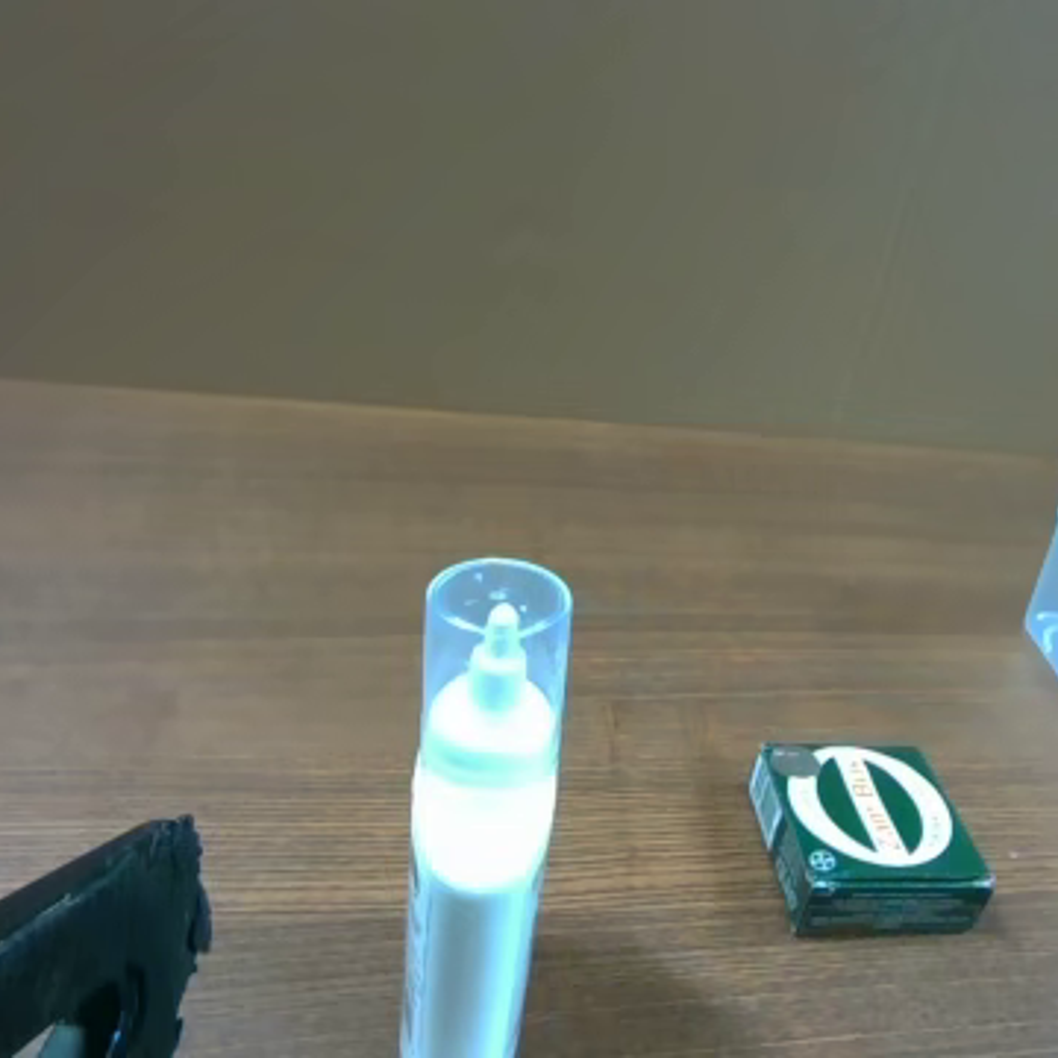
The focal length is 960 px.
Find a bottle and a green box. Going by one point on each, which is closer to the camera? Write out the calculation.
Bottle: pixel (486, 824), depth: about 18.1 cm
Green box: pixel (865, 833), depth: about 31.0 cm
Compare the depths: 18.1 < 31.0
Answer: bottle
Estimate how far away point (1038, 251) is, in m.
0.622
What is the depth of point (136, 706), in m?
0.343
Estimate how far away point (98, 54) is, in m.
0.483
